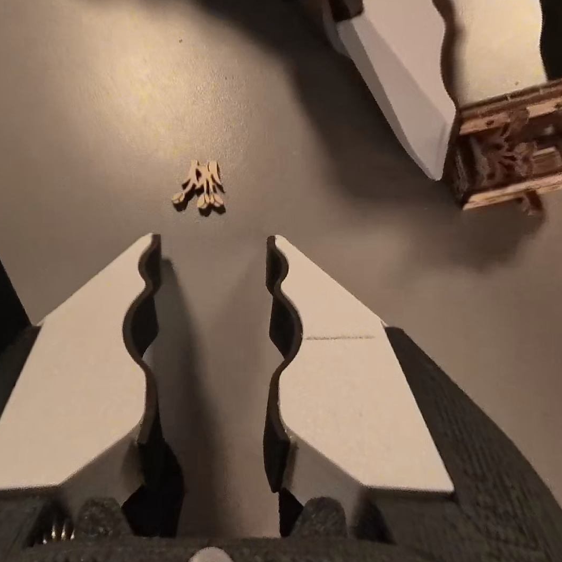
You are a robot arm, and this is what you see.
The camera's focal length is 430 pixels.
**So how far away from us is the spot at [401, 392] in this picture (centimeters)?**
8.3 centimeters

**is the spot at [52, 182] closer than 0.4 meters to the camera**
Yes

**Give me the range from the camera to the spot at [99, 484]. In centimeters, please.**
6.3 centimeters

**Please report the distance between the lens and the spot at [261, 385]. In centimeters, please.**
14.7 centimeters

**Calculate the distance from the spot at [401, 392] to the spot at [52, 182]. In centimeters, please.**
14.9 centimeters

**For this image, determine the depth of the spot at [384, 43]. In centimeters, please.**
12.6 centimeters

